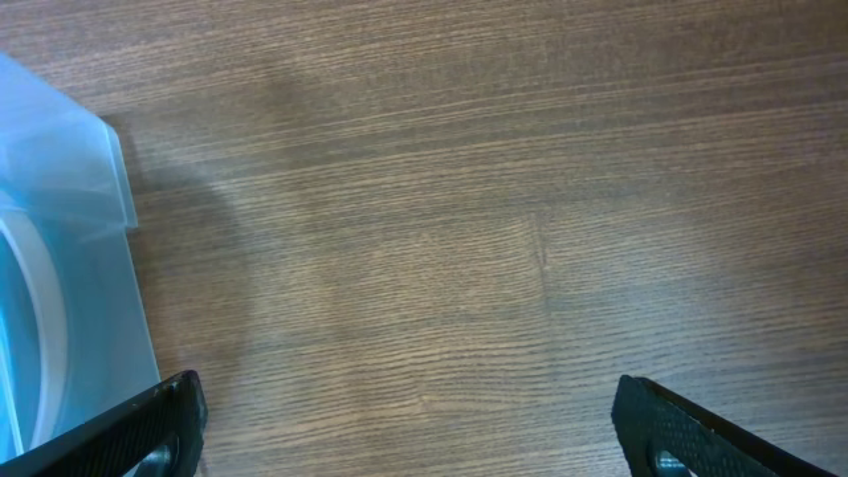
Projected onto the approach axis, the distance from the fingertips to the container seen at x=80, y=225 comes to 114 mm.
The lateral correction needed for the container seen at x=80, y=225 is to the left.
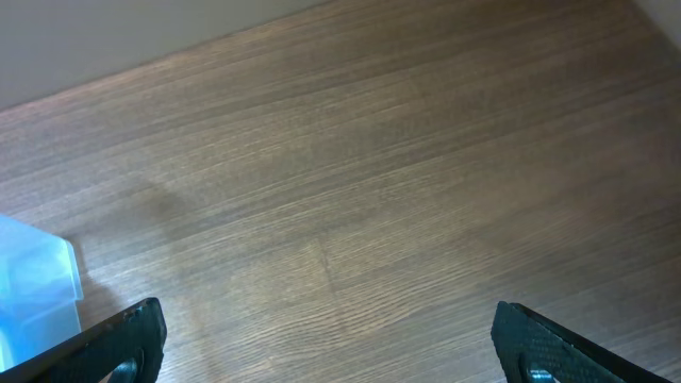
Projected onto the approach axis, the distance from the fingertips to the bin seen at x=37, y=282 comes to 147 mm.
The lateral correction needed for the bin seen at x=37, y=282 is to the left.
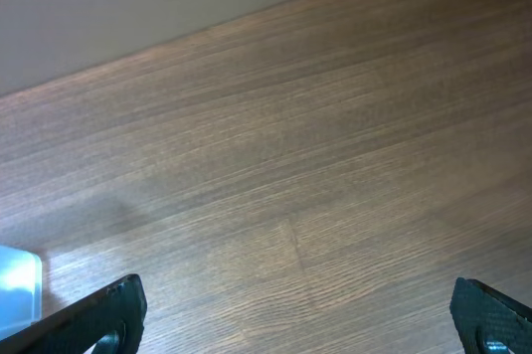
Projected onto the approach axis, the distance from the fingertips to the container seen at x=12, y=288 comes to 157 mm.
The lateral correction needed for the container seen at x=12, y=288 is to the left.
